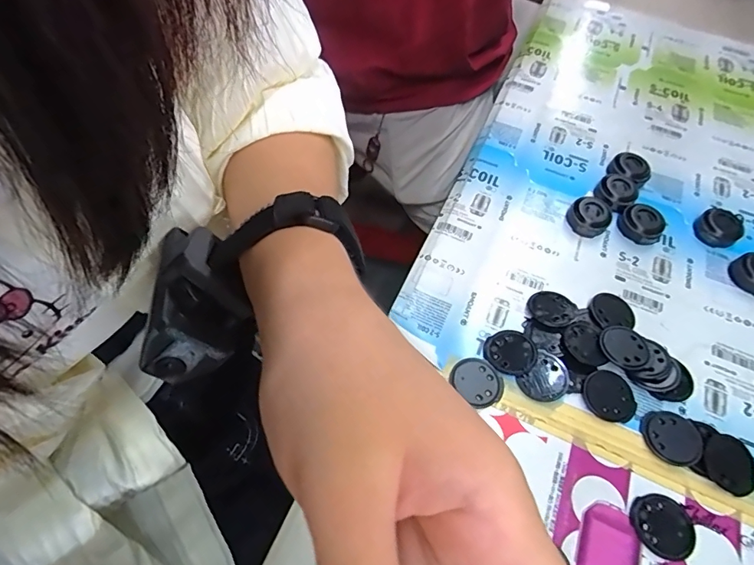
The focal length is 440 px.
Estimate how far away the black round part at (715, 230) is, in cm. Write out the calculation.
Edge pixels: (693, 227), (744, 227)
Actual size: about 3.8 cm
Size in the image = 744 - 693 = 51 px
Depth = focal length * actual size / size in the image = 440 * 3.8 / 51 = 32.8 cm
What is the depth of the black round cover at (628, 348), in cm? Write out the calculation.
Edge pixels: (600, 348), (649, 348)
Actual size: about 3.0 cm
Size in the image = 649 - 600 = 49 px
Depth = focal length * actual size / size in the image = 440 * 3.0 / 49 = 26.9 cm
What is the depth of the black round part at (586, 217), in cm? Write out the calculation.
Edge pixels: (565, 217), (612, 217)
Actual size: about 3.5 cm
Size in the image = 612 - 565 = 47 px
Depth = focal length * actual size / size in the image = 440 * 3.5 / 47 = 32.8 cm
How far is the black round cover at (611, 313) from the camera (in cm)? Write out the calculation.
Edge pixels: (588, 310), (632, 311)
Actual size: about 2.9 cm
Size in the image = sqrt((632 - 588)^2 + (311 - 310)^2) = 44 px
Depth = focal length * actual size / size in the image = 440 * 2.9 / 44 = 29.0 cm
